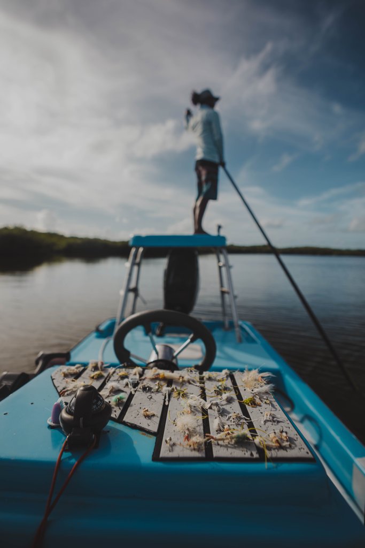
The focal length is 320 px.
Measured from the camera, the push pole at (294, 287) is three hundred seventy-five centimetres away.
Looking at pixel (271, 423) and the man standing on platform at (206, 151), what sits nearer the lens is pixel (271, 423).
The estimated distance from the man standing on platform at (206, 151) to the push pole at (294, 287) is one hundred ninety-five centimetres.
Pixel (172, 459) is at a depth of one hundred thirty-two centimetres.
Pixel (272, 423) is at a depth of one hundred forty-five centimetres.
